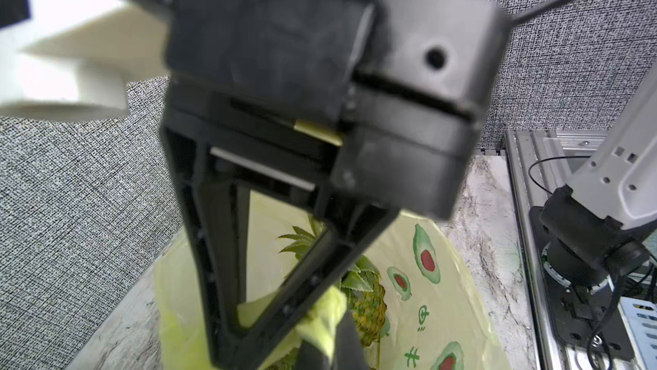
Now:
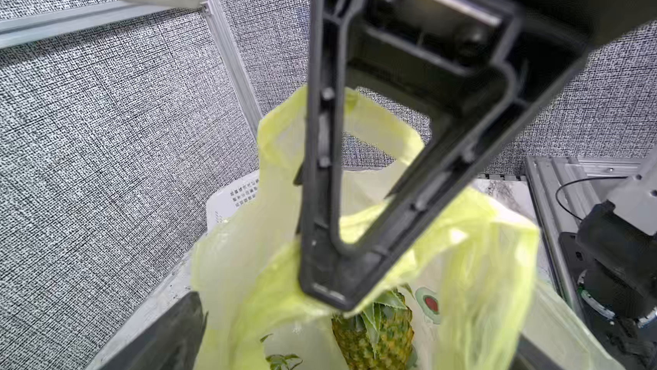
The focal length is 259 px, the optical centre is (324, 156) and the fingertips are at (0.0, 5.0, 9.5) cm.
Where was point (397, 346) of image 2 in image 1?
[368, 320]
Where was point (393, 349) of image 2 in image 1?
[365, 324]
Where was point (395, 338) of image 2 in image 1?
[367, 314]
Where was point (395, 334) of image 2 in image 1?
[366, 310]
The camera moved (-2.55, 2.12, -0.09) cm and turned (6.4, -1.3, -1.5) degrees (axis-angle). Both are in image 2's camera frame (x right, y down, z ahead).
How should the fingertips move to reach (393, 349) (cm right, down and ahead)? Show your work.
In image 1: (365, 324)
Lens distortion: small
With the camera's turn undone = (365, 324) rotated by (-6.4, 1.3, 1.5) degrees = (370, 371)
Disparity in x = 370 - 393 = -23 px
Pixels from centre = 370 - 324 = 46 px
Depth = (focal length · move right - pixels from centre · move ahead) / disparity = (259 · (-2.55) - 46 · (-0.09)) / (-23) = (-660.45 - (-4.14)) / (-23) = -656.31 / (-23) = 28.5 cm
Right of the camera ≈ 7.6 cm
Down from the camera ≈ 19.9 cm
Offset = (right, down, depth) - fingertips = (7.6, 19.9, 28.5) - (0.0, 5.0, 9.5) = (7.6, 14.9, 19.0) cm
Is that point where the fingertips would close? no
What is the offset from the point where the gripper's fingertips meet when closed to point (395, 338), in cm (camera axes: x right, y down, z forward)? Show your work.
In image 1: (367, 314)
Lens distortion: small
With the camera's turn undone = (367, 314) rotated by (-6.4, 1.3, 1.5) degrees = (372, 359)
Disparity in x = 372 - 395 = -23 px
Pixels from centre = 372 - 324 = 48 px
Depth = (focal length · move right - pixels from centre · move ahead) / disparity = (259 · (-2.55) - 48 · (-0.09)) / (-23) = (-660.45 - (-4.32)) / (-23) = -656.13 / (-23) = 28.5 cm
Right of the camera ≈ 7.8 cm
Down from the camera ≈ 18.7 cm
Offset = (right, down, depth) - fingertips = (7.8, 18.7, 28.5) - (0.0, 5.0, 9.5) = (7.8, 13.7, 19.0) cm
Is that point where the fingertips would close? no
